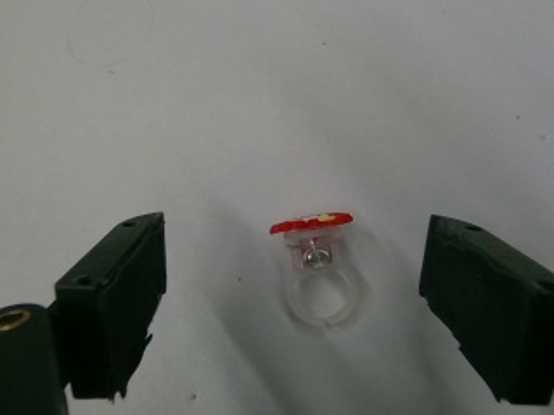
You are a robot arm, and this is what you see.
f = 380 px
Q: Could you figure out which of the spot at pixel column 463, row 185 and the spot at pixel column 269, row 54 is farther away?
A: the spot at pixel column 269, row 54
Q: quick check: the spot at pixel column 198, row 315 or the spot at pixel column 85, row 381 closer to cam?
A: the spot at pixel column 85, row 381
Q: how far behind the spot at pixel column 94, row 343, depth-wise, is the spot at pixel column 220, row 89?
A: 78 mm
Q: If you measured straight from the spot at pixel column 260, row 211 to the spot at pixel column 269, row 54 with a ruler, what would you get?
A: 61 mm
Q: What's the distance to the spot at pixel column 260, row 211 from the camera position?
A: 126 mm
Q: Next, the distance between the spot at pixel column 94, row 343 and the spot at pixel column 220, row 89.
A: 104 mm
